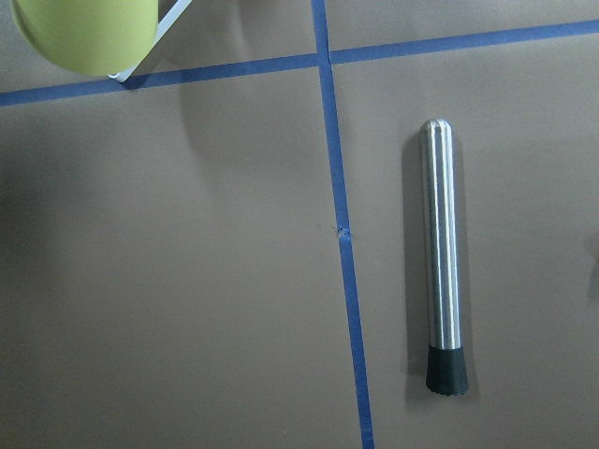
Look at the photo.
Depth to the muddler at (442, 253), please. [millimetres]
329 millimetres

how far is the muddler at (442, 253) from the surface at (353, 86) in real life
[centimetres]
14.4 centimetres

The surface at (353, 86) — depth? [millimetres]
332 millimetres

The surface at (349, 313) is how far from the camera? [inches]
13.8 inches

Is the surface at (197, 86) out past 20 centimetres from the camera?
yes

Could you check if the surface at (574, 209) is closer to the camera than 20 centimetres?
no

